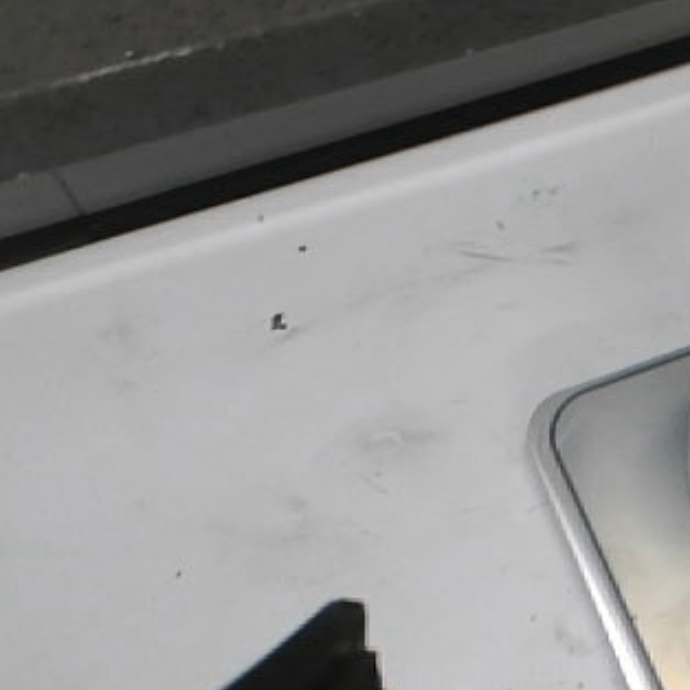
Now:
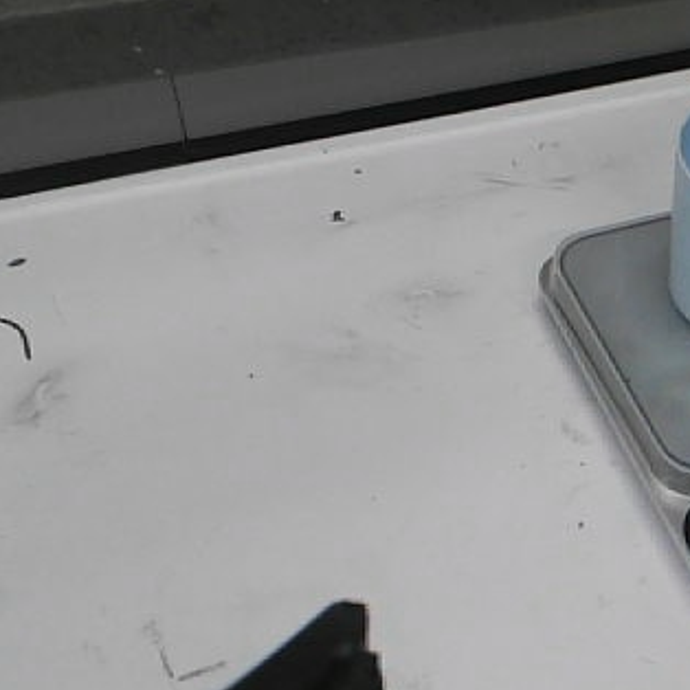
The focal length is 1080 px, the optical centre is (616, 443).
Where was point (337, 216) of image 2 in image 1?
[277, 321]
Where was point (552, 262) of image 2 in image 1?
[543, 420]
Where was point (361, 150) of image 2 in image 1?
[308, 213]
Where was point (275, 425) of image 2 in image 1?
[208, 647]
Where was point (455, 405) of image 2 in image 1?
[426, 607]
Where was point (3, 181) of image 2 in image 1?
out of view
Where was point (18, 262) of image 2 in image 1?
out of view
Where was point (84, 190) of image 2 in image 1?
out of view
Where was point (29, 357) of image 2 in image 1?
out of view
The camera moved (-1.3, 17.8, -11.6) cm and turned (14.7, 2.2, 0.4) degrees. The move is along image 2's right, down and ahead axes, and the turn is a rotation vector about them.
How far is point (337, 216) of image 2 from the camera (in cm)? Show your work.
Match in image 1: (277, 321)
Lens distortion: small
Corrected for the turn = (277, 321) rotated by (-14.7, -2.2, -0.4) degrees = (229, 603)
Disparity in y = 603 - 216 = 387 px
Pixels from centre = 603 - 443 = 160 px
Depth = (focal length · move down - pixels from centre · move ahead) / disparity = (1080 · 17.8 - 160 · (-11.6)) / 387 = (19224 - (-1856)) / 387 = 21080 / 387 = 54.5 cm
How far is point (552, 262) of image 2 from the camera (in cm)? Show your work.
Match in image 1: (543, 420)
Lens distortion: small
Corrected for the turn = (543, 420) rotated by (-14.7, -2.2, -0.4) degrees = (499, 703)
Disparity in y = 703 - 262 = 441 px
Pixels from centre = 703 - 443 = 260 px
Depth = (focal length · move down - pixels from centre · move ahead) / disparity = (1080 · 17.8 - 260 · (-11.6)) / 441 = (19224 - (-3016)) / 441 = 22240 / 441 = 50.4 cm
